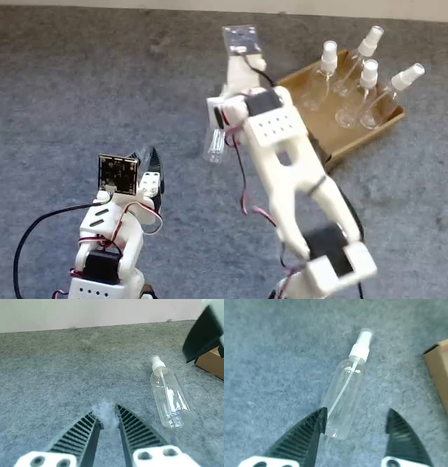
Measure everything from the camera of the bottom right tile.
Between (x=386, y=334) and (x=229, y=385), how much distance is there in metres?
0.243

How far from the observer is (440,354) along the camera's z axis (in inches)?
6.66

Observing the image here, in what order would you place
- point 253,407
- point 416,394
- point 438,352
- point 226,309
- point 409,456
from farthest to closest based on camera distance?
point 226,309 → point 253,407 → point 416,394 → point 438,352 → point 409,456

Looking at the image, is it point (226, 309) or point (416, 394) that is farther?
point (226, 309)

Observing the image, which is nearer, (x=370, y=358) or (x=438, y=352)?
(x=438, y=352)

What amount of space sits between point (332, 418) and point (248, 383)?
13.5 cm

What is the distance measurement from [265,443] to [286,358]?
0.404ft

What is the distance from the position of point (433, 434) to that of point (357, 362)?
0.434 feet

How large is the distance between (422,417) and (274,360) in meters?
0.219

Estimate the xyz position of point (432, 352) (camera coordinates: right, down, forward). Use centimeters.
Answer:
(10.7, -3.6, 18.5)

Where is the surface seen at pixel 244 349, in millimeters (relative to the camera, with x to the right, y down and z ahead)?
(-147, -52, 241)

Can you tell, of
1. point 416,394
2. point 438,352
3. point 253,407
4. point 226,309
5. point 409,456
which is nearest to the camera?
point 409,456

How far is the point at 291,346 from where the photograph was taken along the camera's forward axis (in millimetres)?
233

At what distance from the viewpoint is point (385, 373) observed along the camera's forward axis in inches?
8.40

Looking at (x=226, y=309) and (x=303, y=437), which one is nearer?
(x=303, y=437)

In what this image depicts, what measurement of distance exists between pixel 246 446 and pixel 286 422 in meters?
0.067

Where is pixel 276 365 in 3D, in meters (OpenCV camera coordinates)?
(-0.093, -0.026, 0.232)

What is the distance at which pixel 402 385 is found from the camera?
20.9 cm

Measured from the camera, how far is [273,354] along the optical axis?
235 millimetres

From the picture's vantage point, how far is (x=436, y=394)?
20.3cm

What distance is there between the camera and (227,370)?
0.241 meters

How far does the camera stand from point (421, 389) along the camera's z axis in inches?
8.10

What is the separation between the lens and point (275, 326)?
24.0 cm
